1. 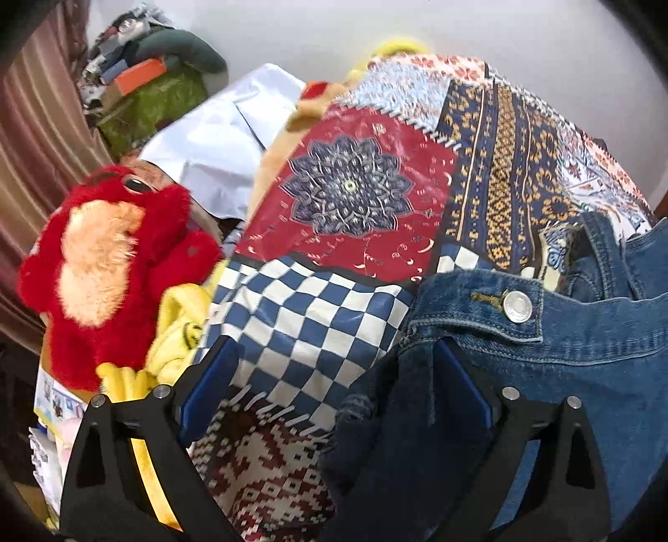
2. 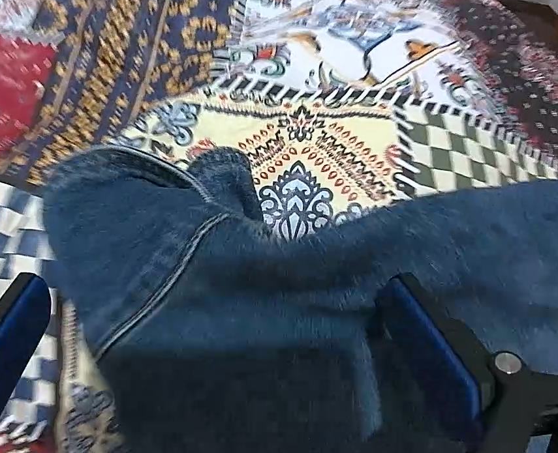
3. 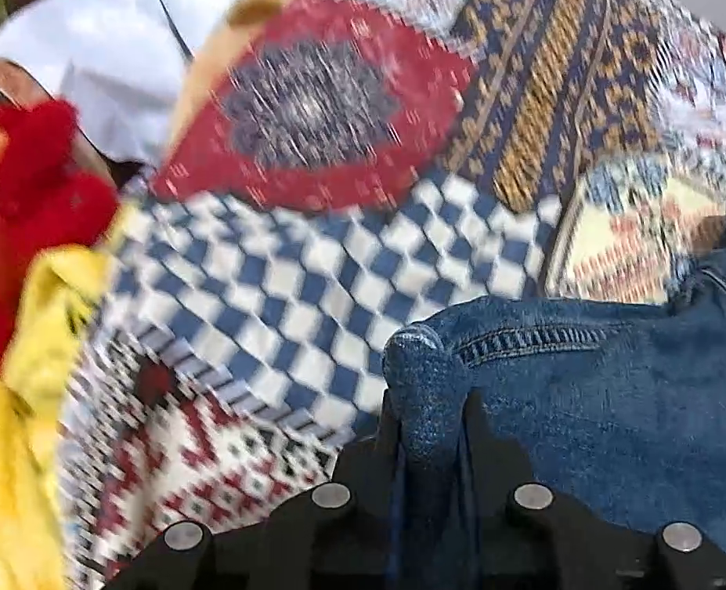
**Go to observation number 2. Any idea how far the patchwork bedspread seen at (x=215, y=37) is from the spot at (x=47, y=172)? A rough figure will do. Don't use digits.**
One hundred seventy-four millimetres

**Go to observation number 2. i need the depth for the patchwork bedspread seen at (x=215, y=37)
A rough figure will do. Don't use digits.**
Two hundred ninety-one millimetres

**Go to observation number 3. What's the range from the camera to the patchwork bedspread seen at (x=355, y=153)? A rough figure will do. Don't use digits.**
Two hundred eighty millimetres

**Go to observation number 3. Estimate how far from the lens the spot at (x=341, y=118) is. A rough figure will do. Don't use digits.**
Two hundred ninety millimetres

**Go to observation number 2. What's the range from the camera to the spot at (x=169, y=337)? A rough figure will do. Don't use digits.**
One hundred eighteen millimetres

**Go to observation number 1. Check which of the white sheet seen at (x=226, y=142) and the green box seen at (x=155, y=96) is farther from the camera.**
The green box

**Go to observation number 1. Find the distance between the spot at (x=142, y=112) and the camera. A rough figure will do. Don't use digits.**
Six hundred seventy-seven millimetres

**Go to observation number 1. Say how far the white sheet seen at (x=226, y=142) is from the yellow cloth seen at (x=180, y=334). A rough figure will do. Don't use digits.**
Three hundred forty-four millimetres

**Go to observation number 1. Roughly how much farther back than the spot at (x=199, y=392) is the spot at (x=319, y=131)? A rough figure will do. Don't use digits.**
One hundred sixty-seven millimetres

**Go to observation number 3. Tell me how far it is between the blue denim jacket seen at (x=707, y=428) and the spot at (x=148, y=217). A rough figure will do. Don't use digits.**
Two hundred sixty-four millimetres

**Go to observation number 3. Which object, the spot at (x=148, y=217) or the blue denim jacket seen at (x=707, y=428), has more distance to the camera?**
The spot at (x=148, y=217)

